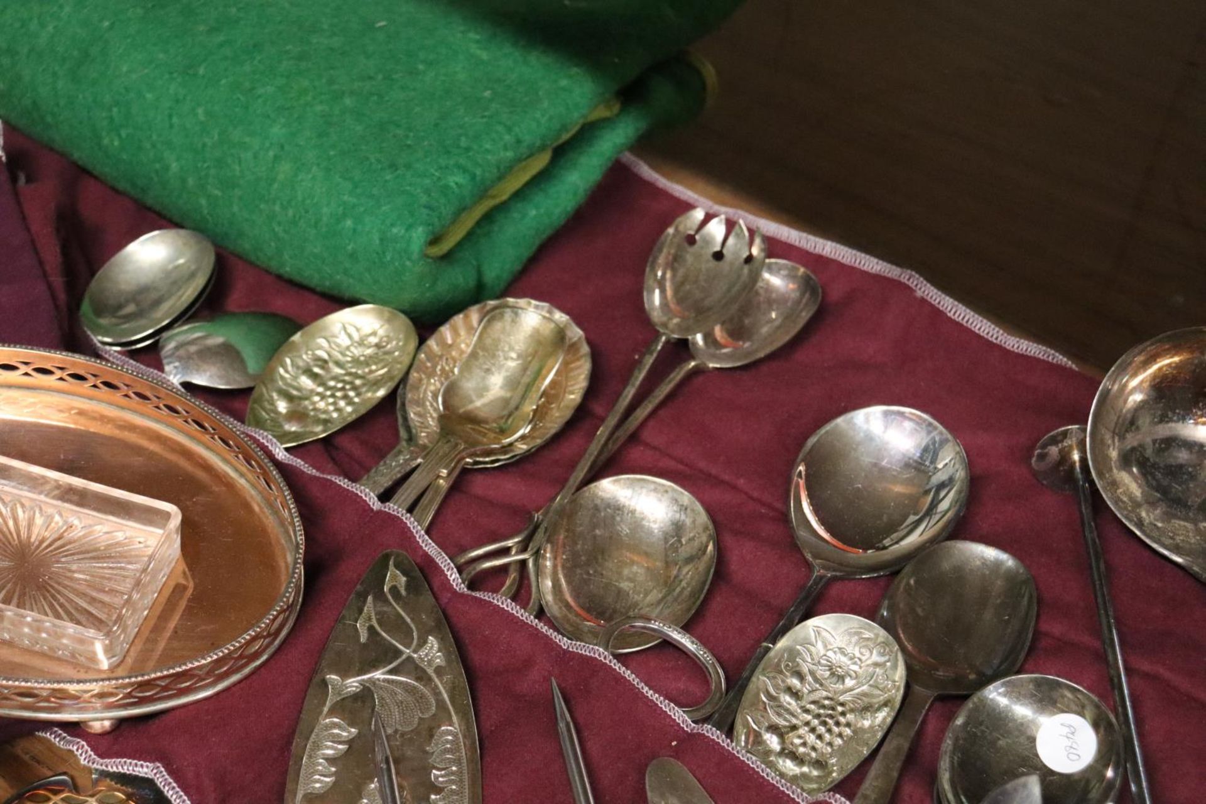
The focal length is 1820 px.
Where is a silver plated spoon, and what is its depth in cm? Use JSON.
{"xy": [865, 506], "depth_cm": 72.5}
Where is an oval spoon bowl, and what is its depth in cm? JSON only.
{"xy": [331, 372], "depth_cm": 76.9}
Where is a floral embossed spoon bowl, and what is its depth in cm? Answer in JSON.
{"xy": [823, 700], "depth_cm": 66.7}
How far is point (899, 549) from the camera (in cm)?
71.7
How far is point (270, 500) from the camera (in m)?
0.68
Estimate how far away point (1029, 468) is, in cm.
76.4
